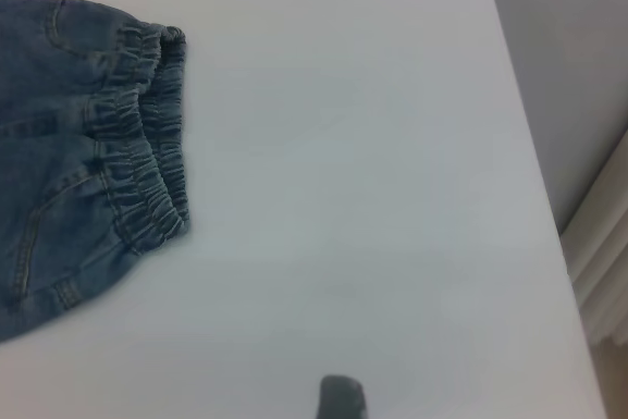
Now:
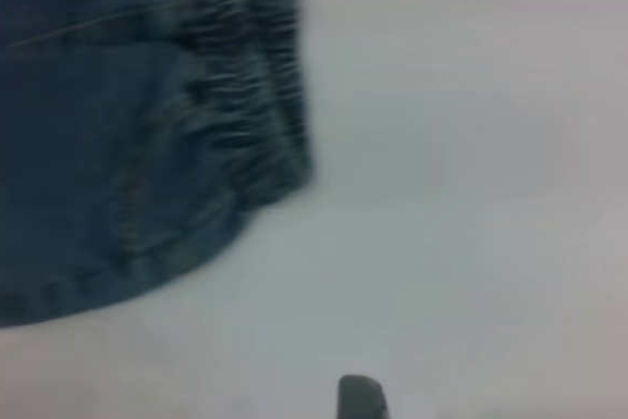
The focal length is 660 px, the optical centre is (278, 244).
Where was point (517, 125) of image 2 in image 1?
[351, 193]
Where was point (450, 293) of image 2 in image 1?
[305, 314]
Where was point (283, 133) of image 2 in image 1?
[165, 192]
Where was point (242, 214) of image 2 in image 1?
[127, 256]
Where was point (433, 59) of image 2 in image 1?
[286, 150]
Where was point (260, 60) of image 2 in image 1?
[148, 144]
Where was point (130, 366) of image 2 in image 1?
[12, 395]
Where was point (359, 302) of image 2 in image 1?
[230, 325]
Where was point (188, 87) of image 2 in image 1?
[86, 162]
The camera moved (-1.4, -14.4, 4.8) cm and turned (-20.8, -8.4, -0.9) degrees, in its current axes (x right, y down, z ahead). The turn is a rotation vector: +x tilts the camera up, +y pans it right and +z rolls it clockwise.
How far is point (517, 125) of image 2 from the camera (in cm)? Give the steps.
In image 1: (351, 193)
Lens distortion: small
Corrected for the turn = (351, 193) rotated by (20.8, 8.4, 0.9) degrees = (468, -71)
Disparity in y = -71 − 125 = -196 px
Pixels from centre = -71 − 244 = -315 px
Depth = (focal length × move down − pixels from centre × move ahead) ÷ disparity = (660 × (-14.4) − (-315) × 4.8) ÷ (-196) = (-9504 − (-1512)) ÷ (-196) = -7992 ÷ (-196) = 40.8 cm
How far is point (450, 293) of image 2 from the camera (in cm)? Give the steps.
In image 1: (305, 314)
Lens distortion: small
Corrected for the turn = (305, 314) rotated by (20.8, 8.4, 0.9) degrees = (407, 70)
Disparity in y = 70 − 293 = -223 px
Pixels from centre = 70 − 244 = -174 px
Depth = (focal length × move down − pixels from centre × move ahead) ÷ disparity = (660 × (-14.4) − (-174) × 4.8) ÷ (-223) = (-9504 − (-835.2)) ÷ (-223) = -8668.8 ÷ (-223) = 38.9 cm
